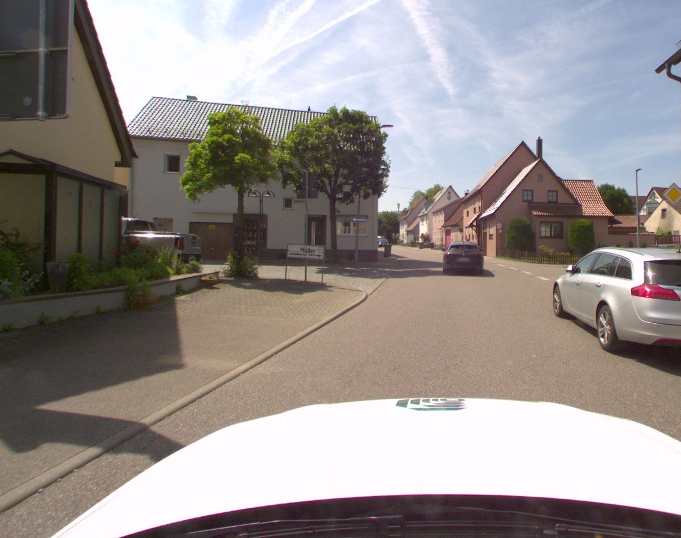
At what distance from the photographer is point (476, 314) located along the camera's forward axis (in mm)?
8502

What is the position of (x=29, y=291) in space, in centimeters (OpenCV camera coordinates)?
(-488, 32, 811)

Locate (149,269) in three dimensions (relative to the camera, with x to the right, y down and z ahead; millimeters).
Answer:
(-4356, -47, 11227)

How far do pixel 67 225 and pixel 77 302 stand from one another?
1653 mm

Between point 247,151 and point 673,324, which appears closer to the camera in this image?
point 673,324

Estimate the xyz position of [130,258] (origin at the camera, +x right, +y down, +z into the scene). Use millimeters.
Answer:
(-5224, -330, 12298)

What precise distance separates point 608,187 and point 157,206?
144 feet

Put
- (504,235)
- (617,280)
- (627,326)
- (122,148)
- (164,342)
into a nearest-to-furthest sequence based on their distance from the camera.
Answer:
(627,326)
(617,280)
(164,342)
(122,148)
(504,235)

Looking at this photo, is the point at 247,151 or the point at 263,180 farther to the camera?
the point at 247,151

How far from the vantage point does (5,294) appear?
7.34 meters

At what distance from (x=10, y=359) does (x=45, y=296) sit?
2.11 m

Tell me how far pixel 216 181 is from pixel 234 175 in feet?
1.93

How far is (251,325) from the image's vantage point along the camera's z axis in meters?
7.86

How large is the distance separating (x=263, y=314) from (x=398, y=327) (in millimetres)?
2734

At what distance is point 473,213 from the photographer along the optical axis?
4247 centimetres

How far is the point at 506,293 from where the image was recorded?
449 inches

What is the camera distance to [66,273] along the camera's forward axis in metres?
8.32

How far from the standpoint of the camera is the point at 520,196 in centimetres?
3206

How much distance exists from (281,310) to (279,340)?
251 cm

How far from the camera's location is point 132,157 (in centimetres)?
1375

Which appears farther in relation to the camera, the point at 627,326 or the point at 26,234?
the point at 26,234

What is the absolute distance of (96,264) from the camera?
9.89 metres

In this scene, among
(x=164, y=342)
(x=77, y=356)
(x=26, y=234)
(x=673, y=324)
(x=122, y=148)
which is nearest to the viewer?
(x=673, y=324)
